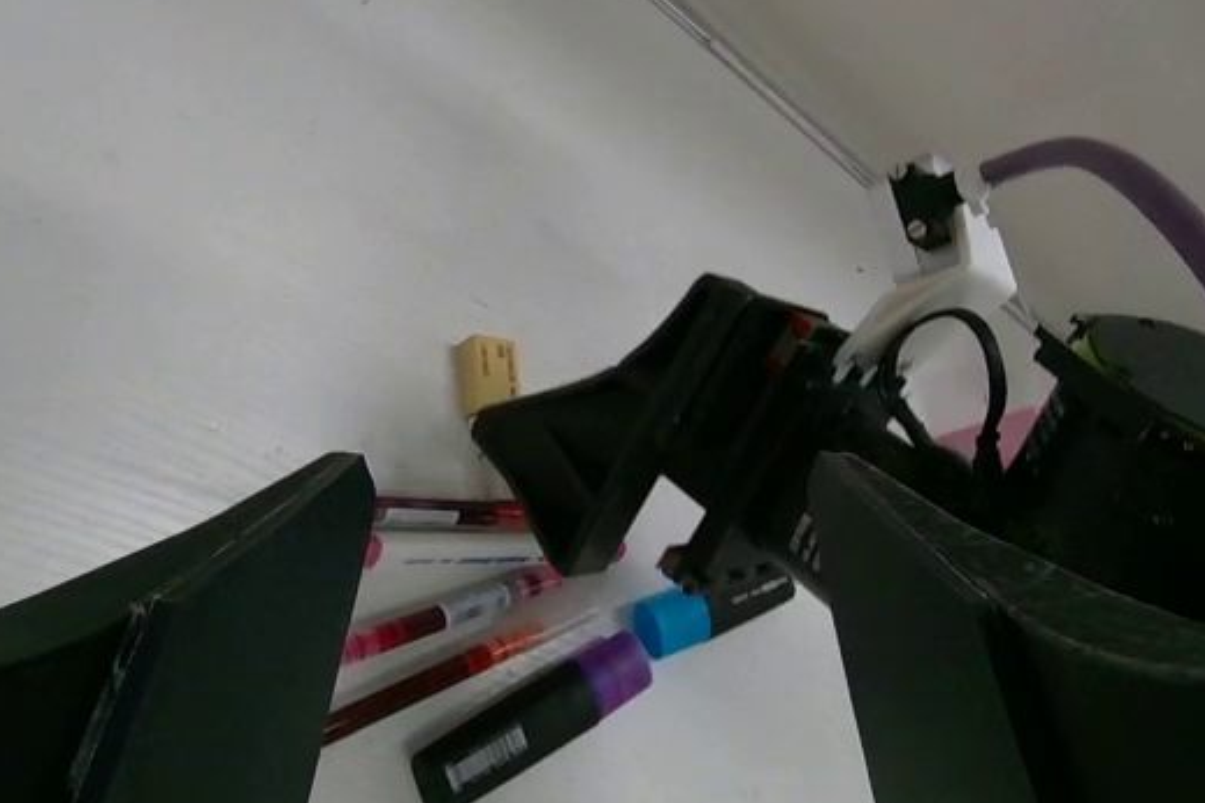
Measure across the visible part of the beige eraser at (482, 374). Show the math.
Physical size ~ 2.3 cm
Edge pixels: (461, 376), (516, 372)
Apparent size = sqrt((516 - 461)**2 + (376 - 372)**2) = 55 px
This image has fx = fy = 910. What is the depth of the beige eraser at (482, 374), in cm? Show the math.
Depth = focal length * physical size / apparent size = 910 * 2.3 / 55 = 38.1 cm
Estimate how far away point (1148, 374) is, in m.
0.199
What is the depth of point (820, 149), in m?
0.656
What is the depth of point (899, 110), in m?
0.680
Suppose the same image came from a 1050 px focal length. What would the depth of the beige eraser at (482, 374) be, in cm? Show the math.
Depth = focal length * physical size / apparent size = 1050 * 2.3 / 55 = 43.9 cm
